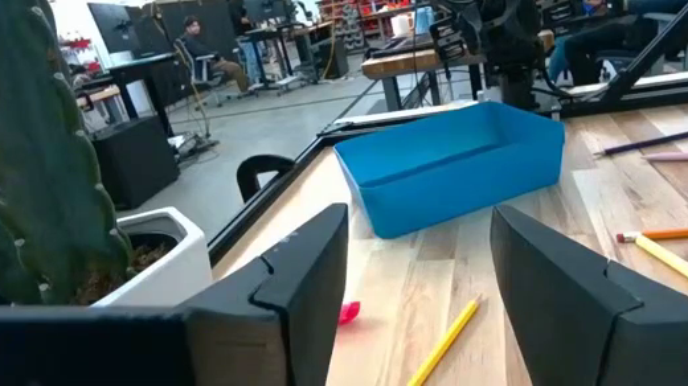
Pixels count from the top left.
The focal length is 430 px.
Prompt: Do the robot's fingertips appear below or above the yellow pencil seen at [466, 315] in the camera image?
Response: above

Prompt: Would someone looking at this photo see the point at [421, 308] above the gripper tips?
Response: no

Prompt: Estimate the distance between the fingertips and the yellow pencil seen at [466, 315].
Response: 25.9 centimetres

